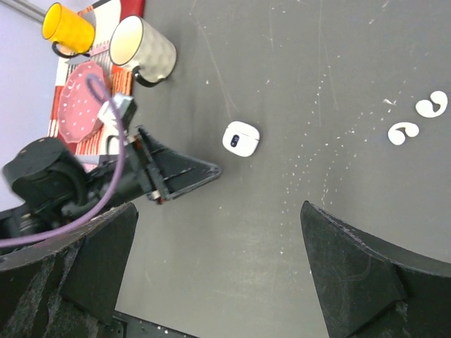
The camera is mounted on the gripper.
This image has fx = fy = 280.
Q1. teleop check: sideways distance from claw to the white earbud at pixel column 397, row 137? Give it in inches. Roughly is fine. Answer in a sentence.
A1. It comes to 8 in right.

